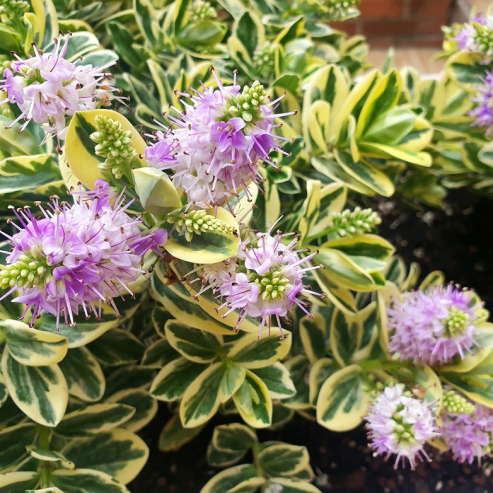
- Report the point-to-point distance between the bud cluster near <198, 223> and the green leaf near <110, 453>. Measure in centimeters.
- 17.2 cm
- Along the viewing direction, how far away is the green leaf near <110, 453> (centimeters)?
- 41.1 cm
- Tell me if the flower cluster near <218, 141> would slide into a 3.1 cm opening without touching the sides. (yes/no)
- no
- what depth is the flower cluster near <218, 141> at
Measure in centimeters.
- 29.4 cm
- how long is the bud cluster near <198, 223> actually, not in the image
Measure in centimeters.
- 2.9 cm
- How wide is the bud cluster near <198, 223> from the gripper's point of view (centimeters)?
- 1.3 cm
